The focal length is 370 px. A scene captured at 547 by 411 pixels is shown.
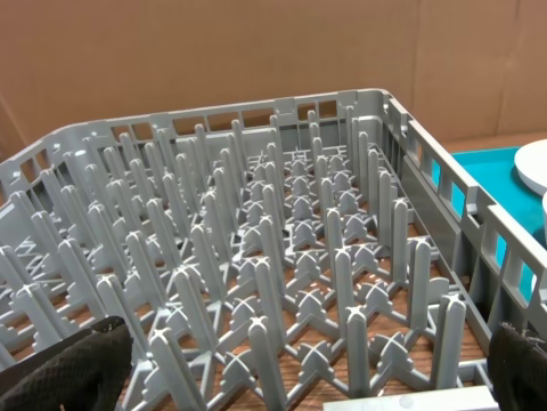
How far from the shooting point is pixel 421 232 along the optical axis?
38.4 centimetres

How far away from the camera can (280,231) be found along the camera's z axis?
0.381 metres

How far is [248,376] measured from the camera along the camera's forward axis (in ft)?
0.834

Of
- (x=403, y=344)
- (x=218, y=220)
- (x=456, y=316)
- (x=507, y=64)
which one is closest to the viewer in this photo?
(x=456, y=316)

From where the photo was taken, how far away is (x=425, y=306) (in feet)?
0.844

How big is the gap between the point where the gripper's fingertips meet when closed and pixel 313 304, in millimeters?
202

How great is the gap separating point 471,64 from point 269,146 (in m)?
0.331

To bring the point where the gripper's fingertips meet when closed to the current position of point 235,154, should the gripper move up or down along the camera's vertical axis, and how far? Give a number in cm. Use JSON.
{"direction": "up", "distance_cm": 10.8}

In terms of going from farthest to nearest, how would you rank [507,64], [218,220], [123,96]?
[123,96] → [507,64] → [218,220]

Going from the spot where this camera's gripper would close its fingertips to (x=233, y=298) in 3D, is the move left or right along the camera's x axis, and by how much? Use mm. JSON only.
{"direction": "left", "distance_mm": 44}

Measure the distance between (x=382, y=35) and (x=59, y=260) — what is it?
500 millimetres

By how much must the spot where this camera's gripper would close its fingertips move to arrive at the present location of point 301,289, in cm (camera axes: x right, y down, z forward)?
(1.7, 4.2, 24.1)

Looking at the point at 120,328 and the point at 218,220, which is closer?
the point at 120,328

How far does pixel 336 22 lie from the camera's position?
0.521m

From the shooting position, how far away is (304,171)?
0.519m

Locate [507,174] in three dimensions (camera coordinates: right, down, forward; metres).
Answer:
(0.308, -0.041, 0.458)

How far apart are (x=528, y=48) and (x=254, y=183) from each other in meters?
0.453

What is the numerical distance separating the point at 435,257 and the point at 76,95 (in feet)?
1.957

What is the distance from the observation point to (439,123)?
584 millimetres

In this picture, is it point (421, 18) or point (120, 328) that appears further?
point (421, 18)

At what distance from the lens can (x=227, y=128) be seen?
0.596 m

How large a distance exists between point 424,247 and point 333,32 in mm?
402

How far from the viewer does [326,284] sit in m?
0.333

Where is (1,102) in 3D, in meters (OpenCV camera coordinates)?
(-0.446, -0.170, 0.653)

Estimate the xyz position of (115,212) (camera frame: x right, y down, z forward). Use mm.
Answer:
(-195, 9, 481)

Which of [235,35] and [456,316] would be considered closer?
[456,316]

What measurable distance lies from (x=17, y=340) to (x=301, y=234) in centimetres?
26.6
